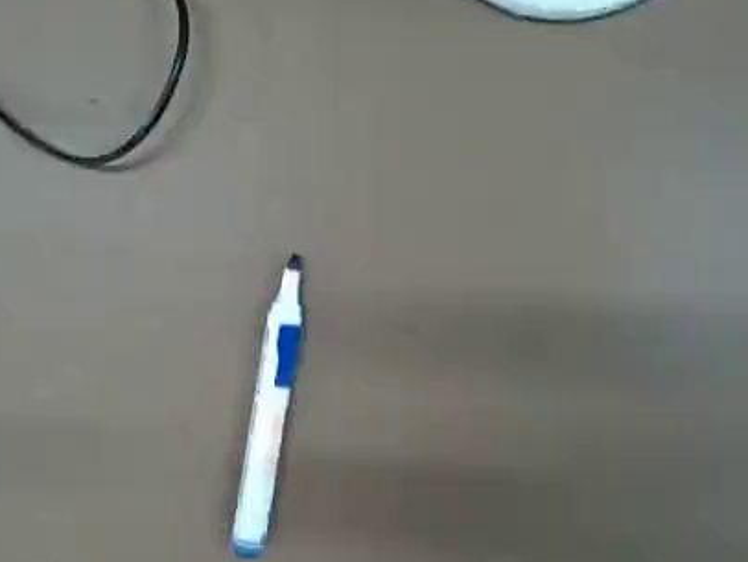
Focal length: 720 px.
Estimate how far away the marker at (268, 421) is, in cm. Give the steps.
Physical span ≈ 13.8 cm
Edge pixels: (247, 558), (295, 256)
Span in pixels = √((295 - 247)² + (558 - 256)²) = 306 px
Depth = focal length × physical span / span in pixels = 720 × 13.8 / 306 = 32.5 cm
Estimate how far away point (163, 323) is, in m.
0.32
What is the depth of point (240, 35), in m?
0.31
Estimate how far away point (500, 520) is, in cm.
33.1
